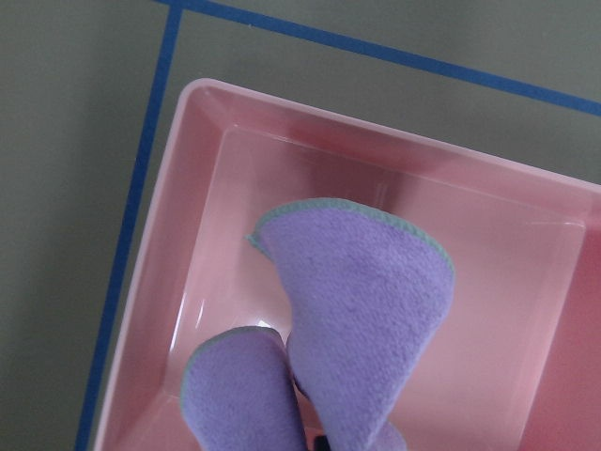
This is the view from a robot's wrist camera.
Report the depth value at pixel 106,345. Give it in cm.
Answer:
The camera is 35.0 cm from pixel 106,345.
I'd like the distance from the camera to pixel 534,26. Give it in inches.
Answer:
Approximately 13.4 in.
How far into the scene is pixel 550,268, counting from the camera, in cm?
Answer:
Estimated at 35.2 cm.
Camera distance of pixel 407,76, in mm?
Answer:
About 340 mm.
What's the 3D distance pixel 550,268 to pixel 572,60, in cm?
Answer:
Somewhere around 16.7 cm.
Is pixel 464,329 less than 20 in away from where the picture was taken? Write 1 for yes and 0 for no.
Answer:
1
